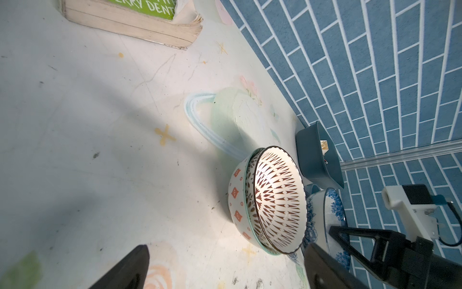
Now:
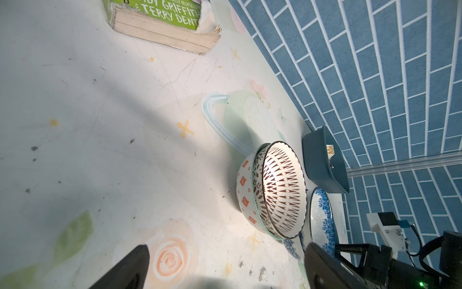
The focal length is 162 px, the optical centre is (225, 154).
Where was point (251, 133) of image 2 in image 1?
[242, 134]
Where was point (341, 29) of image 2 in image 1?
[333, 18]
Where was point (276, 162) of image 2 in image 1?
[272, 169]
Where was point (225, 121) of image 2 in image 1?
[212, 123]
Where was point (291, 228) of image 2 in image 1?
[291, 241]
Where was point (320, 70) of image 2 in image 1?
[311, 63]
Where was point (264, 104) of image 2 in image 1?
[255, 101]
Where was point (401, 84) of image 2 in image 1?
[394, 76]
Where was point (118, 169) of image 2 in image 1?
[77, 193]
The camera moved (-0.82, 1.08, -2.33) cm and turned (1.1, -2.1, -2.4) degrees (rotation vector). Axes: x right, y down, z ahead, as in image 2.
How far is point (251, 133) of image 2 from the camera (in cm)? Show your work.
Match in image 1: (242, 134)
Lens distortion: small
Without the rotation = (242, 134) rotated by (-1.1, 2.1, 2.4) degrees = (249, 138)
Shift in y = 138 - 133 = 5 px, too small to triangulate
Depth by eye ≈ 30.7 cm
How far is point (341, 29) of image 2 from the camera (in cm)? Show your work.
Match in image 1: (333, 18)
Lens distortion: small, but non-square pixels can throw off triangulation
Depth by eye ≈ 38.1 cm
